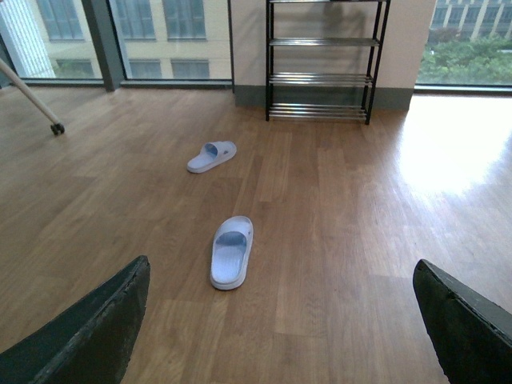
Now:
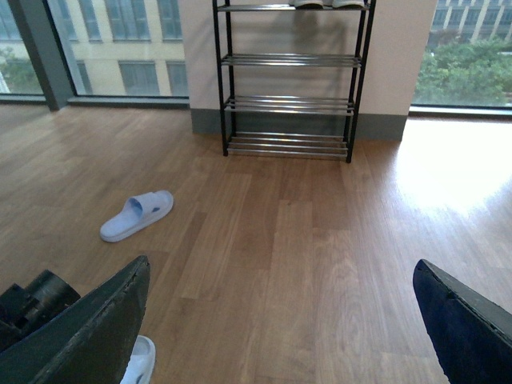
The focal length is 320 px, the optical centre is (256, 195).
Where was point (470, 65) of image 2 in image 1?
[470, 62]
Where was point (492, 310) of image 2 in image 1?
on the gripper
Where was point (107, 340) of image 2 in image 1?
on the gripper
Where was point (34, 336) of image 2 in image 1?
on the gripper
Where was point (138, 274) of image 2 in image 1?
on the gripper
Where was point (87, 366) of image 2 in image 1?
on the gripper
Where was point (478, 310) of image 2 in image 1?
on the gripper
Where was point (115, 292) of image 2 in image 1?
on the gripper
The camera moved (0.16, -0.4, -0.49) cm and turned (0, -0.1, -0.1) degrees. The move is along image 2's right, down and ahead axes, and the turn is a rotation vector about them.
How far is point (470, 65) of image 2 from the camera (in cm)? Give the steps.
Same point in image 1: (470, 62)
Lens distortion: small
With the camera's turn undone = (470, 62) rotated by (0, 0.1, 0.1) degrees = (471, 62)
Parallax in y = 62 - 65 = -3 px, too small to triangulate
Estimated depth ≈ 151.2 cm
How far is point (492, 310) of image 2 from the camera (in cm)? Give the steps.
Same point in image 1: it moves with the camera, so can't triangulate
Estimated depth ≈ 7.5 cm
